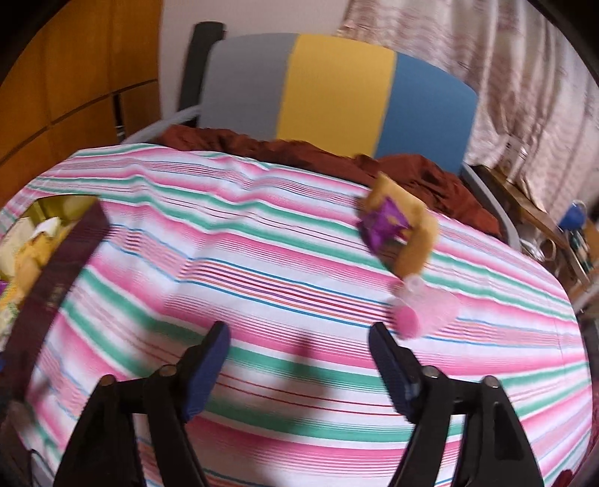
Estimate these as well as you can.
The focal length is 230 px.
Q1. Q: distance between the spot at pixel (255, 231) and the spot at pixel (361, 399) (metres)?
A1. 0.196 metres

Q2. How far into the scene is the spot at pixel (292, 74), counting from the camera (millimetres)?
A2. 626 millimetres

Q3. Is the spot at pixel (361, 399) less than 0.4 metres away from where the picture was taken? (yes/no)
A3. Yes

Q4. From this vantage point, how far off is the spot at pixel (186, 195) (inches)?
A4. 11.1 inches

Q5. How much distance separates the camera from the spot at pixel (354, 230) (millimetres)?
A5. 278 millimetres

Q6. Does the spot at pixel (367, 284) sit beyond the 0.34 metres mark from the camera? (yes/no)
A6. No

